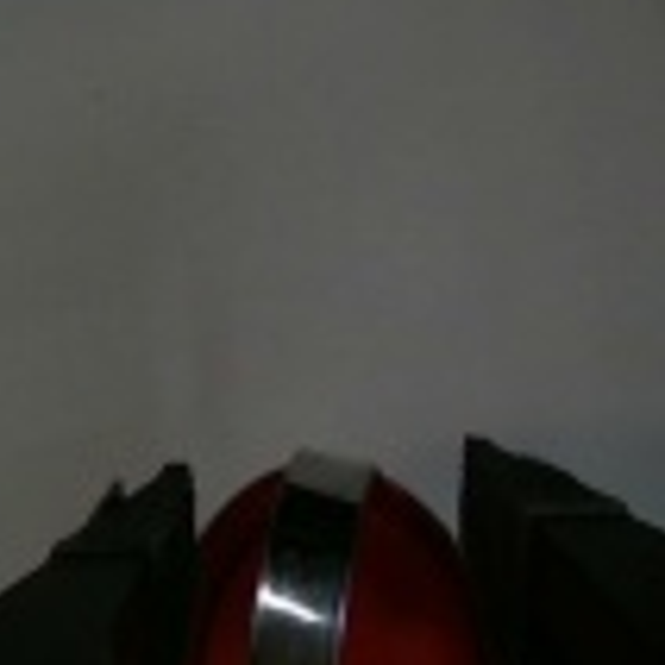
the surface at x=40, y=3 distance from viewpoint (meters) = 0.23
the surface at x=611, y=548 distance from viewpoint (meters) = 0.11
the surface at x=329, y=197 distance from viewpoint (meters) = 0.21
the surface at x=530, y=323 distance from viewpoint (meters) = 0.20
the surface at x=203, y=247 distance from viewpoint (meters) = 0.21
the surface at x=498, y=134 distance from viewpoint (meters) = 0.21
